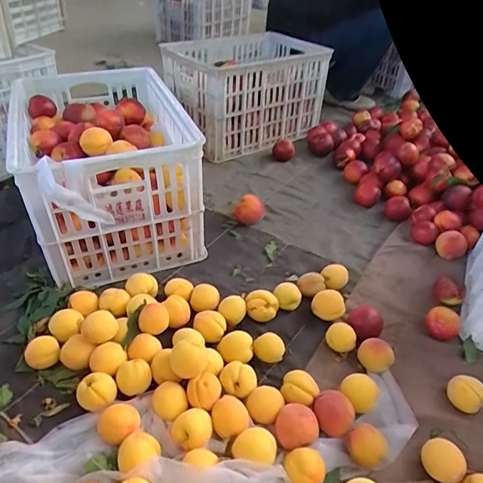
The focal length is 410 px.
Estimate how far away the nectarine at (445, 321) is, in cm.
80.2
